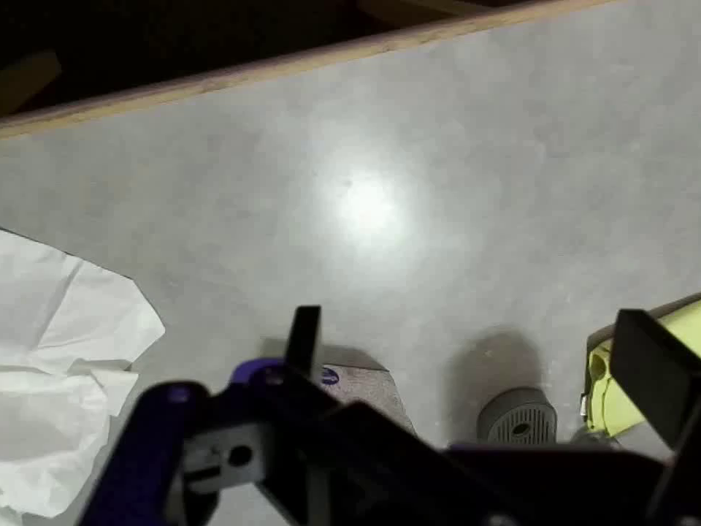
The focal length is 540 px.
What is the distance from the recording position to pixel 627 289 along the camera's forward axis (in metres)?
0.67

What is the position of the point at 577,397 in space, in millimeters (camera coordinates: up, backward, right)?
(-196, -764, 330)

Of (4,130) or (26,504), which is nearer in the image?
(4,130)

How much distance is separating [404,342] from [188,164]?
32.0 centimetres

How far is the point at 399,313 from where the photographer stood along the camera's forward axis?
61.6 cm

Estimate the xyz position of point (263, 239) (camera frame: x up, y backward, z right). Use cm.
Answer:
(2.4, -53.5, -8.5)

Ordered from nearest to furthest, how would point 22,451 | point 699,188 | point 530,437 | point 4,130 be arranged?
point 4,130 → point 22,451 → point 699,188 → point 530,437

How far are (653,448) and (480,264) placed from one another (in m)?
0.54

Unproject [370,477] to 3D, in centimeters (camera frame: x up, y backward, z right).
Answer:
(-3.3, -8.2, 0.3)

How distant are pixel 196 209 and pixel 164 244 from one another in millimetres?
48

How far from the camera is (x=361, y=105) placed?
1.601 feet

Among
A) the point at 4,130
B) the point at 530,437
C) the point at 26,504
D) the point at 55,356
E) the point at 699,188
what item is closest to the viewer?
the point at 4,130

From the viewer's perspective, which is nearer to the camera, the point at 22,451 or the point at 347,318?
the point at 22,451

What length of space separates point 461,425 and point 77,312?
50.3 cm

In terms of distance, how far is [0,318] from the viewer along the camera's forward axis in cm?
49.6

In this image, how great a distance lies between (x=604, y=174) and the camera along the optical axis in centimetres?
57.8

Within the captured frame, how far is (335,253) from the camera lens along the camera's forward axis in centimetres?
55.9

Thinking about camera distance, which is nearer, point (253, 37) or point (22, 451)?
point (22, 451)

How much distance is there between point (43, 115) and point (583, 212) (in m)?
0.54

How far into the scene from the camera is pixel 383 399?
1.979 ft

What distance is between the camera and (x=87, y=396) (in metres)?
0.54

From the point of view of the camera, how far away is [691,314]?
0.70 m

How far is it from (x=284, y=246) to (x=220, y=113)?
143mm
